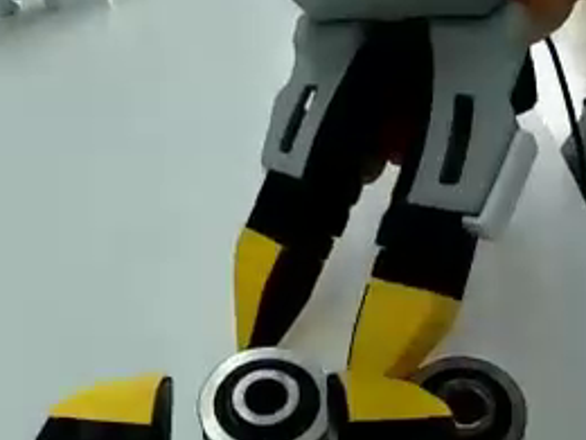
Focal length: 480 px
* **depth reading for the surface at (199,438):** 0.145m
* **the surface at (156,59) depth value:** 0.425m
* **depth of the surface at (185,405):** 0.156m
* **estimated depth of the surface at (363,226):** 0.223m
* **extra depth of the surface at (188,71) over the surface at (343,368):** 0.225m
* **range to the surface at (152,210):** 0.243m
